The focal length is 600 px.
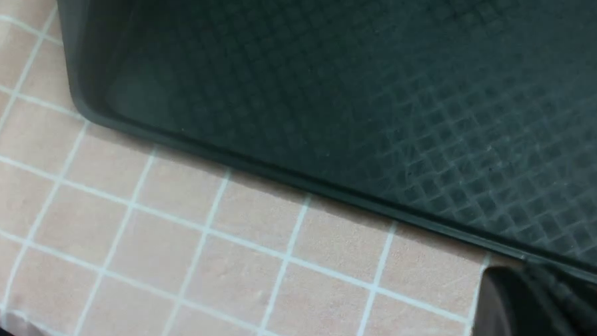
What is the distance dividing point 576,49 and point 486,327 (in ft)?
0.871

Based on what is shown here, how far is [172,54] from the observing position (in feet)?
1.204

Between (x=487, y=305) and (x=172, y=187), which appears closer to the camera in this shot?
(x=487, y=305)

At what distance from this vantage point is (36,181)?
14.55 inches

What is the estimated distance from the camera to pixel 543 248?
0.971ft

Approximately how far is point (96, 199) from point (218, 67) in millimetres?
106

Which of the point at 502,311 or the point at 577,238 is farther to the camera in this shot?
the point at 577,238

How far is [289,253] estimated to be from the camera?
32.9 centimetres

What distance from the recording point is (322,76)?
343 mm

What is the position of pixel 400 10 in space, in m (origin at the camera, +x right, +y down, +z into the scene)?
(0.058, -0.090, 0.343)

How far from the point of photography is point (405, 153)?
321 mm

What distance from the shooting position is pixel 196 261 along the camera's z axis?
33.9 cm

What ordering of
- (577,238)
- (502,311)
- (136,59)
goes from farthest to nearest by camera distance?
1. (136,59)
2. (577,238)
3. (502,311)

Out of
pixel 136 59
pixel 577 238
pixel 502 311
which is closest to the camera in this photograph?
pixel 502 311

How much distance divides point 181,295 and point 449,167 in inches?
6.29

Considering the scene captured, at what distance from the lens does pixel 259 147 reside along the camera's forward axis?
13.39 inches

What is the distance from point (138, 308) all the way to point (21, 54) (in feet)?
0.601

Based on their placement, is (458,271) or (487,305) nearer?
(487,305)

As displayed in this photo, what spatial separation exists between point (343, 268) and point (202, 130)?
4.45 inches

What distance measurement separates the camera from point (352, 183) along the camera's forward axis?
324 mm

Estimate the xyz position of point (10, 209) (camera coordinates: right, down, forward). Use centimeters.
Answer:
(-17.3, 2.5, 36.7)

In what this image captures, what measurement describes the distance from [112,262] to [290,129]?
126 mm

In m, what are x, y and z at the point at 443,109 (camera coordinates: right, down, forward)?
(0.078, -0.031, 0.323)
